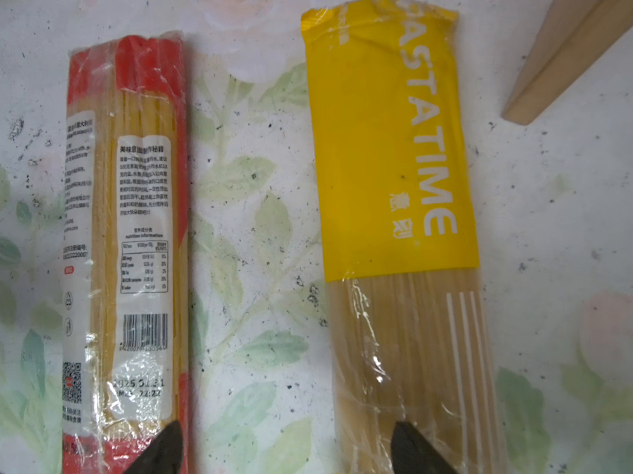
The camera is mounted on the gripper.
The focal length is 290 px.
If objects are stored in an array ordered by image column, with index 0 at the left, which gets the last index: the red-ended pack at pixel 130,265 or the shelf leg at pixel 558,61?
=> the shelf leg
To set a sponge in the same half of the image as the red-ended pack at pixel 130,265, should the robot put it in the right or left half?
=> left
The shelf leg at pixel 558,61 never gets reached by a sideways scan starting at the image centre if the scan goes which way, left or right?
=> left
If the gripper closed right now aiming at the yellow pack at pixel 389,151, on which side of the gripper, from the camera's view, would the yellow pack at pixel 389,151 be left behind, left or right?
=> right
